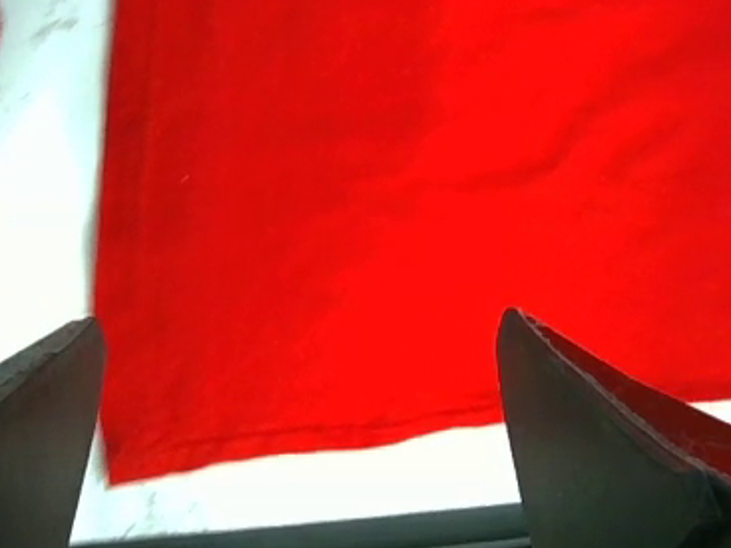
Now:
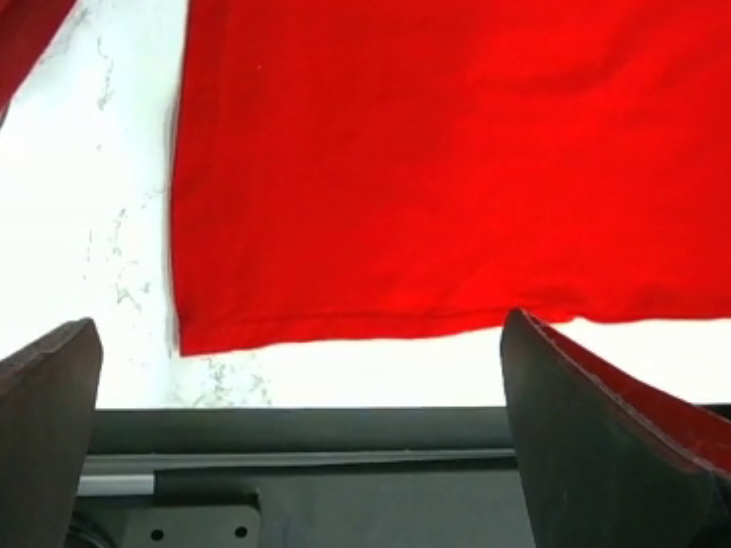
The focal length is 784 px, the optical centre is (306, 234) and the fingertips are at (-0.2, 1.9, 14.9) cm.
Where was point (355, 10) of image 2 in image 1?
[286, 113]
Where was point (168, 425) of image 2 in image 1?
out of view
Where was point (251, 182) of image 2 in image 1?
[180, 298]
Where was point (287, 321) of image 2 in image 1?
[224, 442]
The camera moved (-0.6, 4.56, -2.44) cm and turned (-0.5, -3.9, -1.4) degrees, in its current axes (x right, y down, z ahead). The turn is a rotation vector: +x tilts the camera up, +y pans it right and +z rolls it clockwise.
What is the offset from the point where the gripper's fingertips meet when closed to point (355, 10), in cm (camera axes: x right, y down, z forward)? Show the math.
Match in image 1: (286, 113)
Lens distortion: small
With the camera's turn undone = (286, 113) rotated by (0.5, 3.9, 1.4) degrees = (342, 106)
Disparity in y = 106 - 10 = 96 px
Pixels from centre = 106 - 234 = -128 px
Depth = (focal length * move down - pixels from centre * move ahead) / disparity = (784 * 4.56 - (-128) * (-2.44)) / 96 = (3575.04 - 312.32) / 96 = 3262.72 / 96 = 34.0 cm
Right of the camera = (x - centre x) * depth / focal length = (355 - 306) * 34.0 / 784 = 2.1 cm
Down from the camera = (y - centre y) * depth / focal length = (10 - 234) * 34.0 / 784 = -9.7 cm
Offset = (right, down, depth) - fingertips = (2.1, -9.7, 34.0) - (-0.2, 1.9, 14.9) = (2.3, -11.6, 19.1) cm
If I closed now, would that point be between the fingertips? no
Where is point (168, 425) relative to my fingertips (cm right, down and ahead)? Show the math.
Match in image 1: out of view, so can't triangulate
Depth ≈ 36.8 cm
Right of the camera = (x - centre x) * depth / focal length = (168 - 306) * 36.8 / 784 = -6.5 cm
Down from the camera = (y - centre y) * depth / focal length = (425 - 234) * 36.8 / 784 = 9.0 cm
Offset = (right, down, depth) - fingertips = (-6.5, 9.0, 36.8) - (-0.2, 1.9, 14.9) = (-6.3, 7.1, 21.9) cm
If I closed now, would that point be between the fingertips? no
